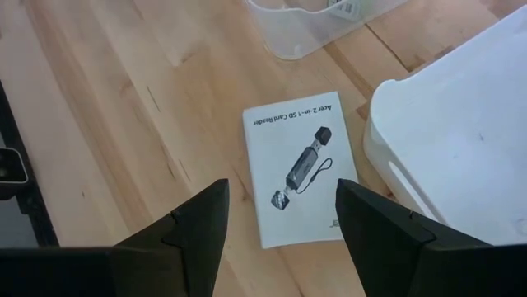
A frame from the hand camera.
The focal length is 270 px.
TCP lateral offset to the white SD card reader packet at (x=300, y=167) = 2.1 centimeters right
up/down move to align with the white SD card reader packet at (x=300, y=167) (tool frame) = 3.6 centimeters down
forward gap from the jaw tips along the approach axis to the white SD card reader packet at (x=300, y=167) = 10.4 centimeters
